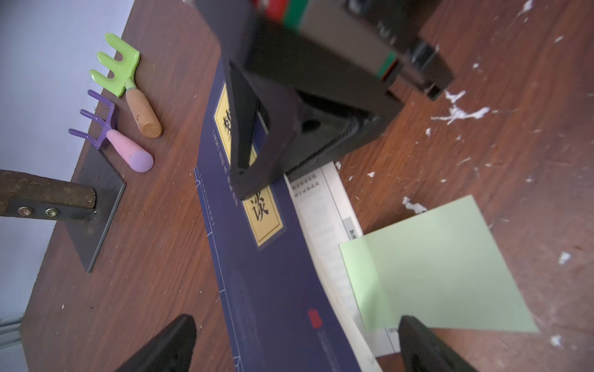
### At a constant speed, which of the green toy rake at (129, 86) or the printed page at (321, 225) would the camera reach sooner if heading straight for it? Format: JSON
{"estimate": "the printed page"}

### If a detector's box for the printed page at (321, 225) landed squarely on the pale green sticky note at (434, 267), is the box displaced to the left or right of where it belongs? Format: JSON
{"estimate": "right"}

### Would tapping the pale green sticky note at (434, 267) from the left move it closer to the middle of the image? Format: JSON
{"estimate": "no"}

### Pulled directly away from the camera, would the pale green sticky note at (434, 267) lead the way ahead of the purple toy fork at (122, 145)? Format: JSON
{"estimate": "no"}

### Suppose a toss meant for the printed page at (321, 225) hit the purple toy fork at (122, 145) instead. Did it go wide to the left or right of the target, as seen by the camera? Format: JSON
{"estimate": "left"}

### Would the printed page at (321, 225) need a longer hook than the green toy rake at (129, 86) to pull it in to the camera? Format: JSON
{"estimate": "no"}

